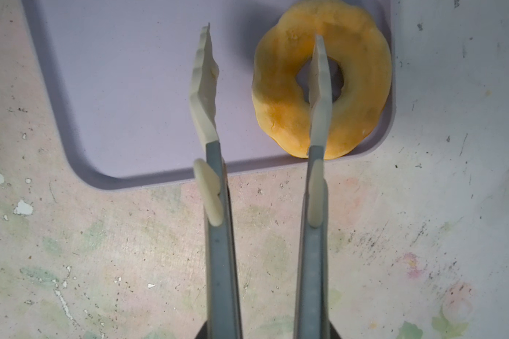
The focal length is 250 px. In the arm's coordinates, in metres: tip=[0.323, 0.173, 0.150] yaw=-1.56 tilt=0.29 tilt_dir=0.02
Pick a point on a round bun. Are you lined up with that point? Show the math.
Round bun: pixel (354, 40)
Going straight down, the gripper lands at: (261, 220)
Error right in the image ~ 0.064 m
Error up in the image ~ 0.132 m
Image right, in the arm's axes = (cos(yaw), sin(yaw)) = (cos(-1.56), sin(-1.56)) = (0.011, -1.000)
Image up, in the arm's axes = (-sin(yaw), cos(yaw)) = (1.000, 0.011)
Move = error right * image right + error up * image up = 0.064 * (0.011, -1.000) + 0.132 * (1.000, 0.011) = (0.133, -0.063) m
Goal = tip + move = (0.323, 0.173) + (0.133, -0.063) = (0.456, 0.110) m
Distance to move = sqrt(0.133**2 + (-0.063)**2) = 0.147 m
Lined up (within 0.02 m)? 0.147 >= 0.02, so no
